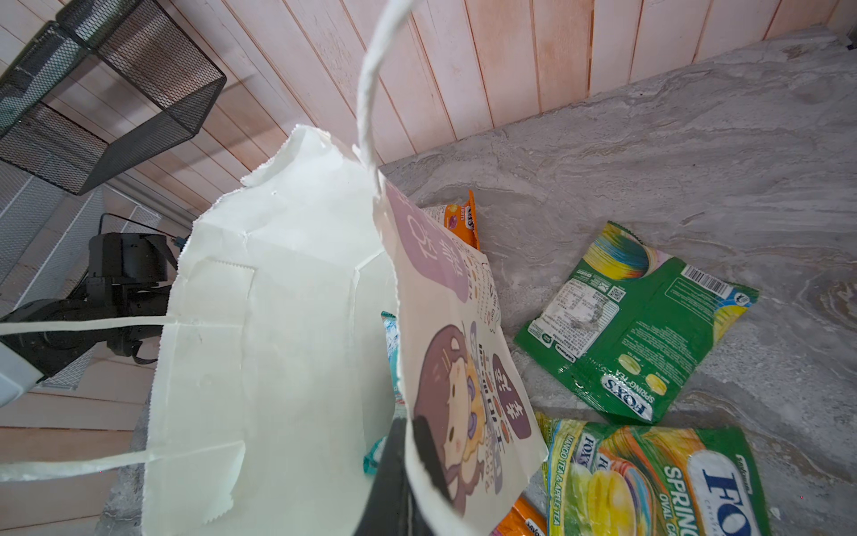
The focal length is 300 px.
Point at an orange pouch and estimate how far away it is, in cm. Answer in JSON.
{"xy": [456, 216], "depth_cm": 41.9}
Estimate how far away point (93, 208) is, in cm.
57.6
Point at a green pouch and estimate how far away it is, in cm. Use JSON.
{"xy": [638, 315], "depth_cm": 29.0}
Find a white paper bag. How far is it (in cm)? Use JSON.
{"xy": [314, 250], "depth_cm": 28.2}
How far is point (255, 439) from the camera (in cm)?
24.4
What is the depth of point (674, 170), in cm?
35.3
